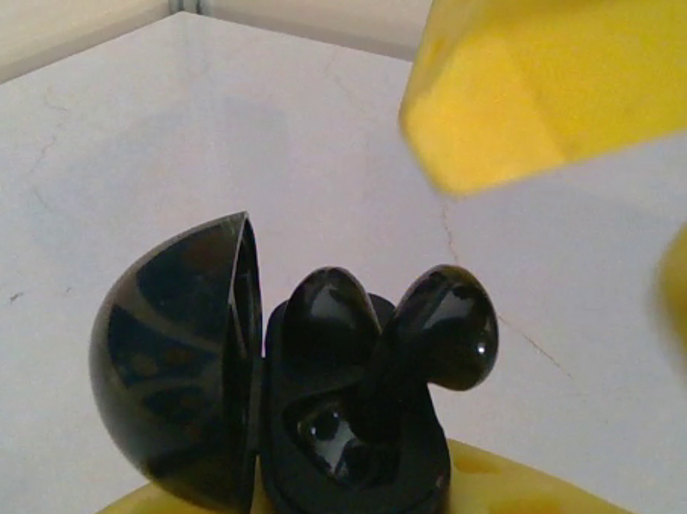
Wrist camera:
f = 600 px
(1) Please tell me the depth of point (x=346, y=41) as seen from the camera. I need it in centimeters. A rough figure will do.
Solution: 65
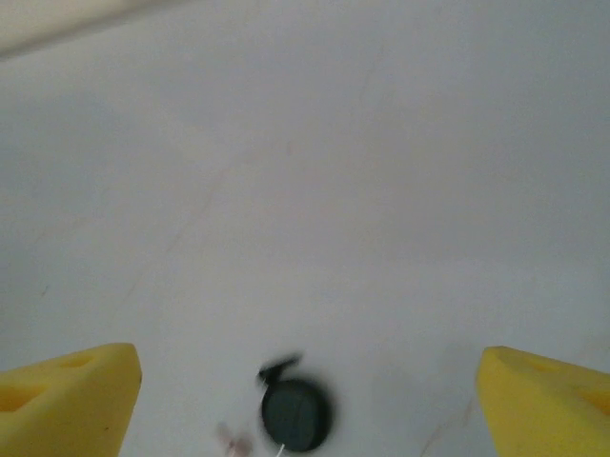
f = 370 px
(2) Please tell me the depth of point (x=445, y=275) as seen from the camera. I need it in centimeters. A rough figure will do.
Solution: 25
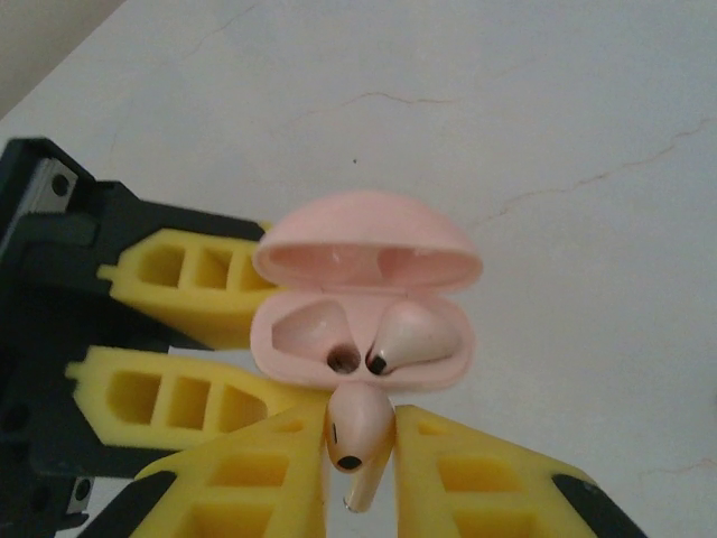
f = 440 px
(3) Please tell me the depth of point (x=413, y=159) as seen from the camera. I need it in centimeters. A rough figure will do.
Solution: 32
